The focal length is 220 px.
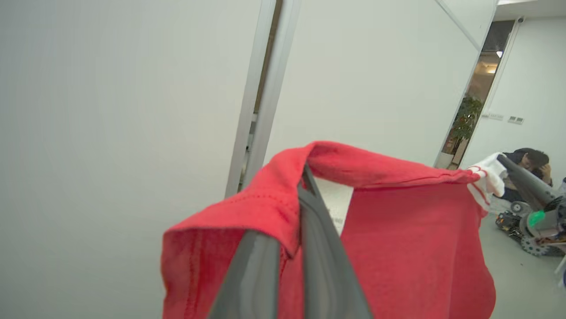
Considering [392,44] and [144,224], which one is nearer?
[144,224]

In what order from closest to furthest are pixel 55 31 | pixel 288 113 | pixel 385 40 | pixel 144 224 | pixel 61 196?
1. pixel 55 31
2. pixel 61 196
3. pixel 144 224
4. pixel 288 113
5. pixel 385 40

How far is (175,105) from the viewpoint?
1.297 ft

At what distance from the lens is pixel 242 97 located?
0.457m

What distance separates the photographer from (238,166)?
50.1 centimetres

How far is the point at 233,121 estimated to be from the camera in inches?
18.17

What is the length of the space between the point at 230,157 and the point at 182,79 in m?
0.184

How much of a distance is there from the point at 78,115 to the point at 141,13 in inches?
7.52

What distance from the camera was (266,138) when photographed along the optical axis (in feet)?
1.728

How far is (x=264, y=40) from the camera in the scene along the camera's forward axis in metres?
0.447

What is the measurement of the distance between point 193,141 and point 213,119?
0.061 m

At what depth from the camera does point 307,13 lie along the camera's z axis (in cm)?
48.7

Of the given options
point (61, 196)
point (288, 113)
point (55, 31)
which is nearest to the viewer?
point (55, 31)

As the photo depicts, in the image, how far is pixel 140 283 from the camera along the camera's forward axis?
46.6 centimetres

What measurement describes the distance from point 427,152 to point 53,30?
121.6 centimetres

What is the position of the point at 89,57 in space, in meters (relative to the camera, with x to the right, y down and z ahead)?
(-0.295, -0.145, 0.314)

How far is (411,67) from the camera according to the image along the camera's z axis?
754 mm

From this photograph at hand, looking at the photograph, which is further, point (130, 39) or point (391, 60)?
point (391, 60)

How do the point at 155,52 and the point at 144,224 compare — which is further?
the point at 144,224

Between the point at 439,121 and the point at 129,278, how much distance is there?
125.8 cm

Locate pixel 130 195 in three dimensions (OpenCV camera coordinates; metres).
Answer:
(-0.291, 0.081, 0.402)

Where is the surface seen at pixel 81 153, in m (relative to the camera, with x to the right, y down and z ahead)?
(-0.336, 0.002, 0.345)

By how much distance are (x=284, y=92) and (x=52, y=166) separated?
45.6cm
